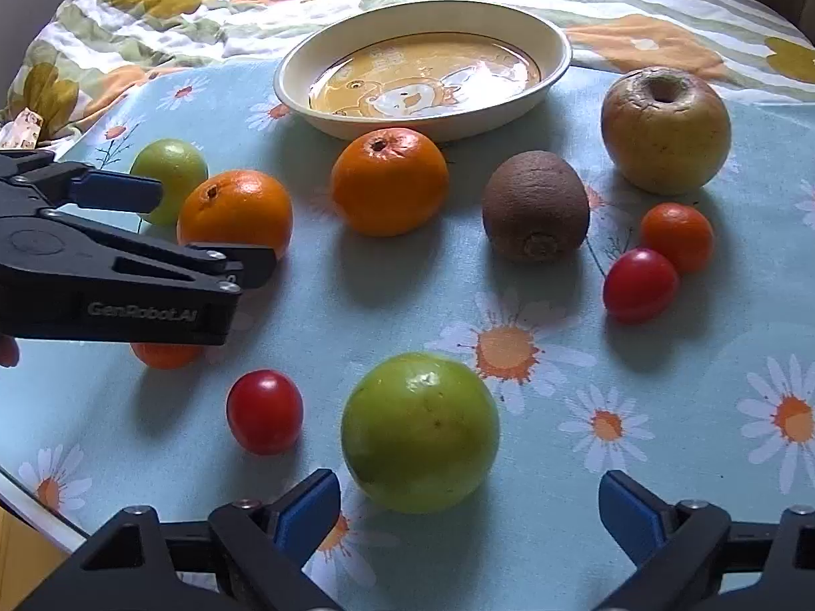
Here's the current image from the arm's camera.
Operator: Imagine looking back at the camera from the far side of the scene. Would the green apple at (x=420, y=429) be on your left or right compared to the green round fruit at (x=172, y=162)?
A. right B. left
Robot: B. left
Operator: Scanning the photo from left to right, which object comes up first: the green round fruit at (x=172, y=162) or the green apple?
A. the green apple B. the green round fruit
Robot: B. the green round fruit
